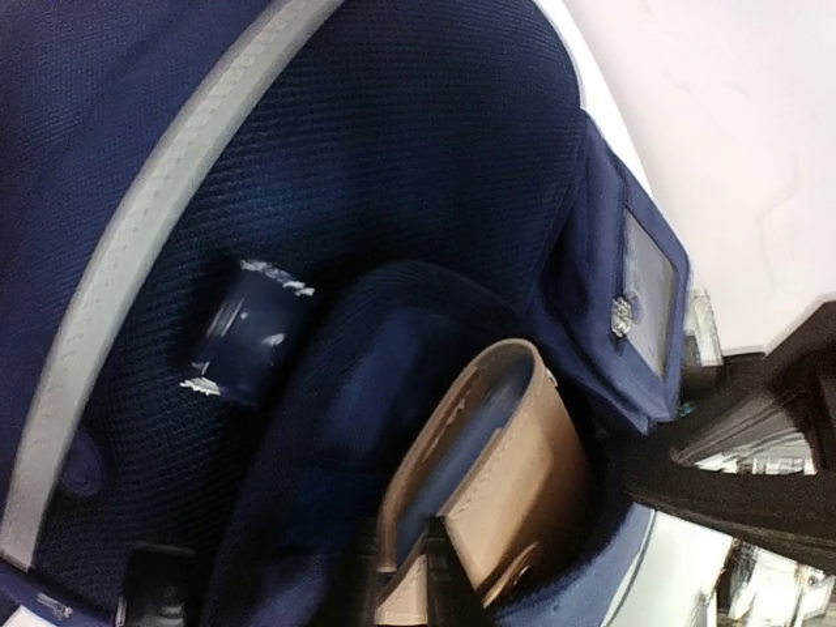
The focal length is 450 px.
[request] Point to the tan case. Answer in JSON.
[reply] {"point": [523, 457]}
